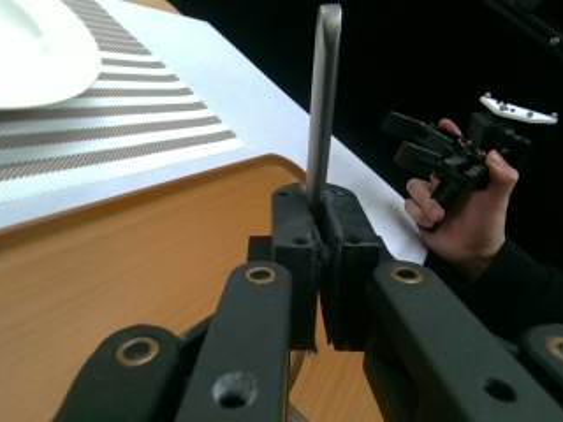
Assess if the surface at (x=37, y=298) is at a larger distance from the camera than the fork handle at (x=326, y=97).
Answer:
yes
Roughly how much farther back than the surface at (x=97, y=197) is the surface at (x=444, y=123)? (Unit: metres)
Answer:
0.260 m
Compared with the surface at (x=212, y=232), is the surface at (x=268, y=185) farther from the camera?
Answer:
yes
Is the camera more than 0.04 m away from the surface at (x=285, y=245)?
Answer:
yes
Estimate depth: the surface at (x=277, y=152). (Unit: metres)
Answer:
0.437 m
What's the spatial distance between the fork handle at (x=326, y=97) and the surface at (x=97, y=197)? (Unit: metres)
Answer:
0.189 m
